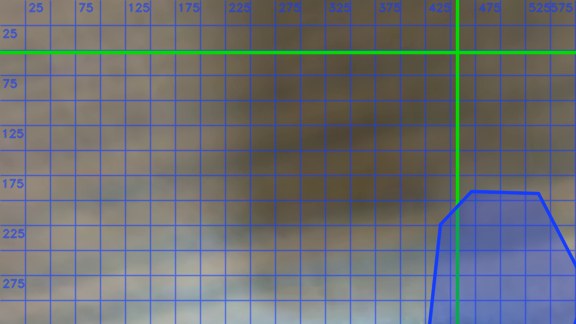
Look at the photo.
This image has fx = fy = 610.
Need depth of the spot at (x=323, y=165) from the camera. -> approx. 0.140 m
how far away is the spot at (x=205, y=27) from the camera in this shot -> approx. 0.141 m
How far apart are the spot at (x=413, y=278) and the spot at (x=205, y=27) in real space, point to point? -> approx. 0.074 m
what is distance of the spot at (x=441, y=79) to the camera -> approx. 0.136 m
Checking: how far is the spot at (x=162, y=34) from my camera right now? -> approx. 0.143 m
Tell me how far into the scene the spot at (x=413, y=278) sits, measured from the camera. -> approx. 0.139 m
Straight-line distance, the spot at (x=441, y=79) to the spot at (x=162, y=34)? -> approx. 0.063 m
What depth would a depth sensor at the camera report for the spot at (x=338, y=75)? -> approx. 0.139 m
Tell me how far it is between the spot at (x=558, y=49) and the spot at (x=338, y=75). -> approx. 0.052 m
